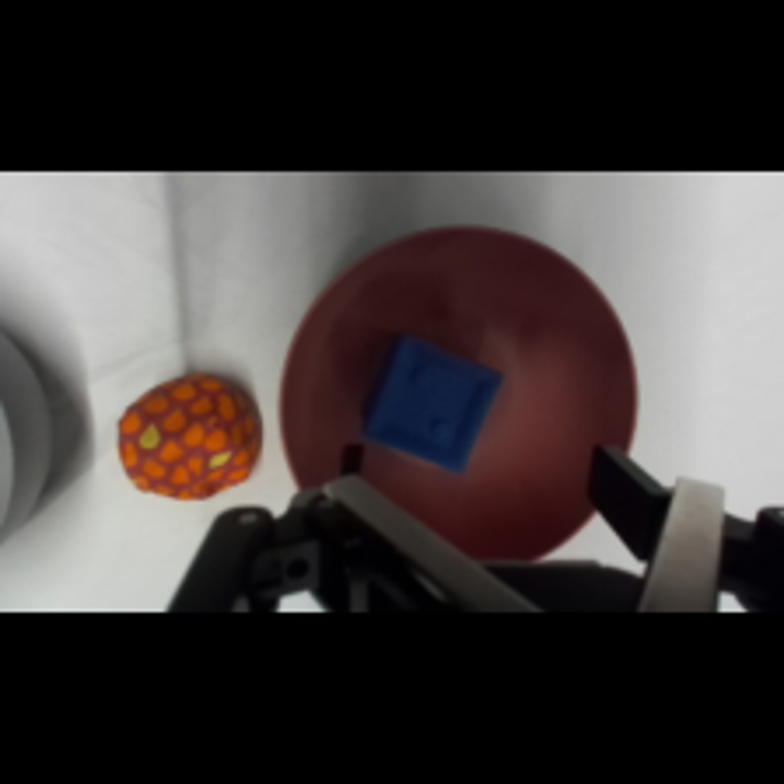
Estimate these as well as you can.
Q: Does the blue cube at (432, 404) measure more than 4 in in width? Yes or no?
A: No
Q: left or right: which way must the grey bowl at (26, 439) shift to be centred horizontally in the frame?
A: Right
Q: To get to the pink bowl at (568, 351) in this view, which way must the grey bowl at (26, 439) slide, left or right?
A: Right
